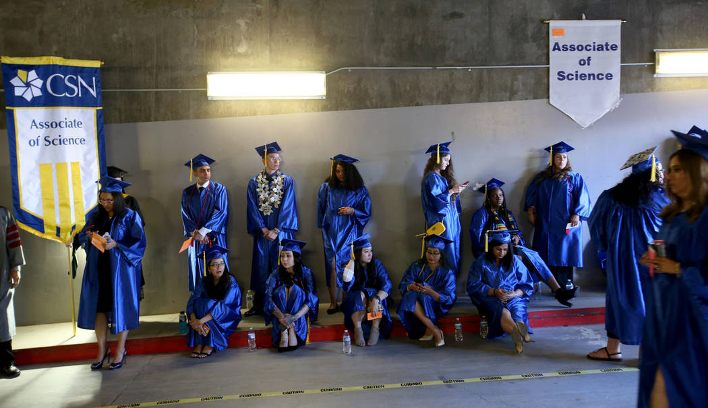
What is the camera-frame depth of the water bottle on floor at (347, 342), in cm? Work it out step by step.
Edges: (345, 329), (347, 355)
True span across the view ≈ 24.7 cm
Apparent span = √((347 − 345)² + (355 − 329)²) = 26 px
Focal length ≈ 510 px
Depth = focal length × true span ÷ apparent span = 510 × 24.7 ÷ 26 = 484.5 cm
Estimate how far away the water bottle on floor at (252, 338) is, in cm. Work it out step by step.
Edges: (251, 327), (252, 350)
True span across the view ≈ 23.4 cm
Apparent span = √((252 − 251)² + (350 − 327)²) = 23 px
Depth = focal length × true span ÷ apparent span = 510 × 23.4 ÷ 23 = 518.9 cm
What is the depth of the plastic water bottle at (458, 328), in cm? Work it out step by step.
Edges: (458, 318), (458, 342)
True span across the view ≈ 24.7 cm
Apparent span = 342 − 318 = 24 px
Depth = focal length × true span ÷ apparent span = 510 × 24.7 ÷ 24 = 524.9 cm
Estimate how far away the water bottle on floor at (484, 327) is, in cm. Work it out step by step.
Edges: (484, 316), (483, 338)
True span across the view ≈ 22.9 cm
Apparent span = √((484 − 483)² + (338 − 316)²) = 22 px
Depth = focal length × true span ÷ apparent span = 510 × 22.9 ÷ 22 = 530.9 cm
